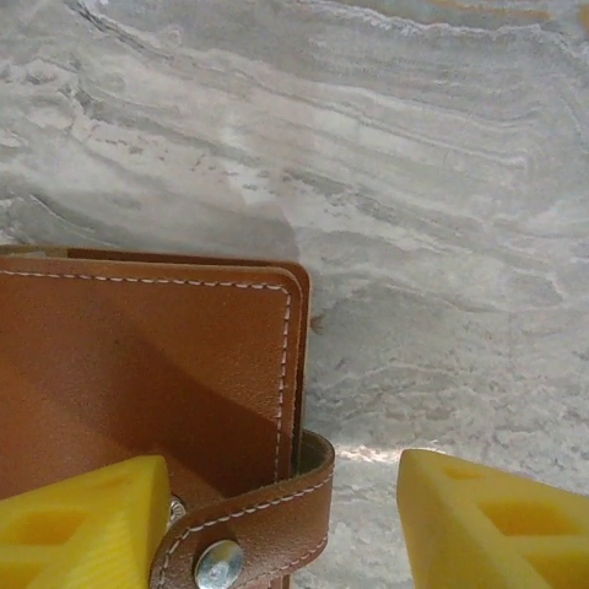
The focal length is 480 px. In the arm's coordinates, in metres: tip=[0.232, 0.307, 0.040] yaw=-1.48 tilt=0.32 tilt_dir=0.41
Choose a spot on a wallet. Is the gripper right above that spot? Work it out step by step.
Wallet: at (109, 356)
Spot straight below the gripper: (284, 476)
Error right in the picture: about -0.035 m
Error up in the picture: about 0.024 m
Picture right, in the arm's axes = (cos(yaw), sin(yaw)) = (cos(-1.48), sin(-1.48)) = (0.091, -0.996)
Picture up, in the arm's axes = (-sin(yaw), cos(yaw)) = (0.996, 0.091)
Move = error right * picture right + error up * picture up = -0.035 * (0.091, -0.996) + 0.024 * (0.996, 0.091) = (0.021, 0.037) m
Target = tip + move = (0.232, 0.307) + (0.021, 0.037) = (0.253, 0.344) m
Length of the move = sqrt(0.021^2 + 0.037^2) = 0.043 m
Lined up (within 0.02 m)? 0.043 >= 0.02, so no
